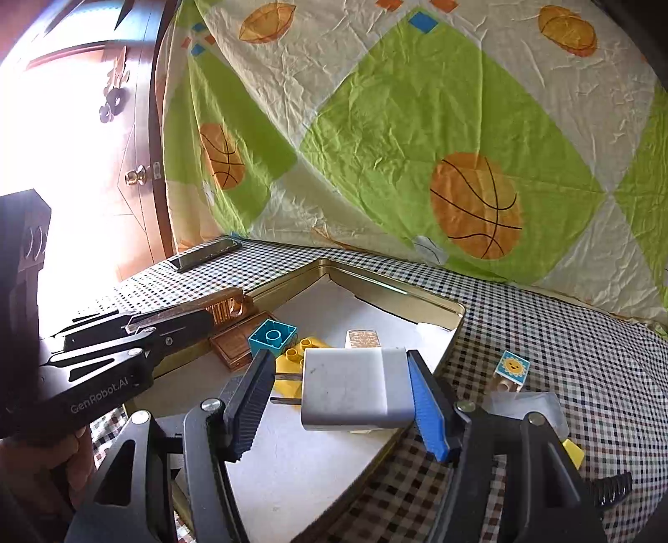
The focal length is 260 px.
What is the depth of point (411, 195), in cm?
36.6
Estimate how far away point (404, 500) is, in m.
0.122
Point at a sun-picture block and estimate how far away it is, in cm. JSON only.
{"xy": [512, 367], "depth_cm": 18.5}
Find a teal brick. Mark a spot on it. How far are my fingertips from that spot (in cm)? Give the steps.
Where the fingertips would meet: at (339, 358), depth: about 12.9 cm
Teal brick: at (272, 336), depth: about 21.4 cm
Forward = object depth - fingertip depth = 21.4 - 12.9 = 8.5 cm
Right of the fingertips: about -5.7 cm
Down from the fingertips: about 0.6 cm
Distance = sqrt(forward^2 + right^2 + down^2) = sqrt(8.5^2 + (-5.7)^2 + 0.6^2) = 10.3 cm
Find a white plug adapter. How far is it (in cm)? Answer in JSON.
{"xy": [354, 388], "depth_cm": 10.0}
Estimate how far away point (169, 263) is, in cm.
45.5
